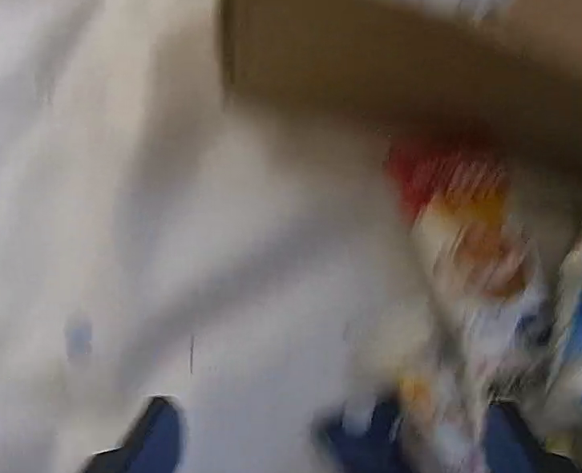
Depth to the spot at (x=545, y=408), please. I'd estimate 0.114 meters.
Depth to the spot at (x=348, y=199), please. I'd estimate 0.156 meters.
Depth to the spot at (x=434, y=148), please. I'd estimate 0.148 meters.
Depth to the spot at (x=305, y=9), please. I'd estimate 0.083 meters.
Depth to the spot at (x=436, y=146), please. I'd estimate 0.148 meters.
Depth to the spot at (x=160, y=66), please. I'd estimate 0.162 meters.
